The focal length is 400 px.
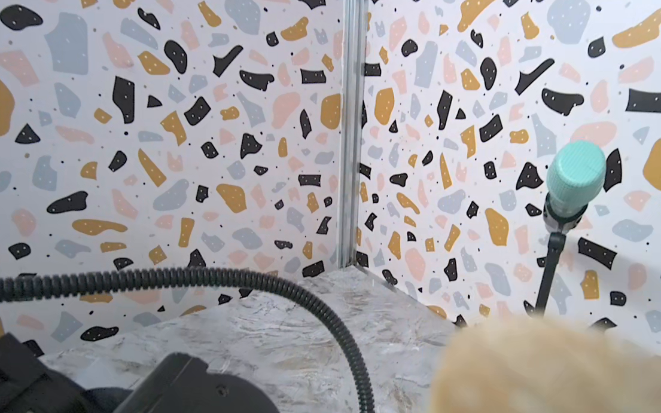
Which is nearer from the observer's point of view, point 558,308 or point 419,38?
point 558,308

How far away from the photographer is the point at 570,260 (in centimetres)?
52.9

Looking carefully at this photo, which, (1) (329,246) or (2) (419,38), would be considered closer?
(2) (419,38)

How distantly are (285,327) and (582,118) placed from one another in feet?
1.769

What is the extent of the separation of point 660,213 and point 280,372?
541mm

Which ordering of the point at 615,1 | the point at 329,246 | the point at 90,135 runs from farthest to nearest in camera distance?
the point at 329,246, the point at 90,135, the point at 615,1

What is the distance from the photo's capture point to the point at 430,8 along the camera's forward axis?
69.3cm

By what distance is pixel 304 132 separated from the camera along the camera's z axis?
2.777ft

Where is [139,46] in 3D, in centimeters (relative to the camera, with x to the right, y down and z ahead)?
(-26.6, -21.0, 68.1)

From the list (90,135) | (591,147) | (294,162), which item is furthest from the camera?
(294,162)

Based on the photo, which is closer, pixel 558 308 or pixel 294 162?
pixel 558 308

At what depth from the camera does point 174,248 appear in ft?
2.507

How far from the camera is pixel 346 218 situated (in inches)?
36.33

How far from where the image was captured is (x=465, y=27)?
2.104 ft

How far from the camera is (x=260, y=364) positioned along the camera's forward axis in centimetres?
59.3

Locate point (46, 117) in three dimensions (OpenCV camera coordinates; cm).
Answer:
(-37.0, -10.4, 63.9)

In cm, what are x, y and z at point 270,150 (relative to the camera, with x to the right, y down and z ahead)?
(-10.5, -9.3, 81.9)

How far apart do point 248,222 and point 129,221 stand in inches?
7.65

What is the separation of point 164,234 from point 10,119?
233mm

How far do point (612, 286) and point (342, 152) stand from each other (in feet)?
1.896

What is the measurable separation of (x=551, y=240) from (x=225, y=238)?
60.1 centimetres

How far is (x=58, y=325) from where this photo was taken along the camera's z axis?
690 millimetres

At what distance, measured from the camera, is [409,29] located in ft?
2.417
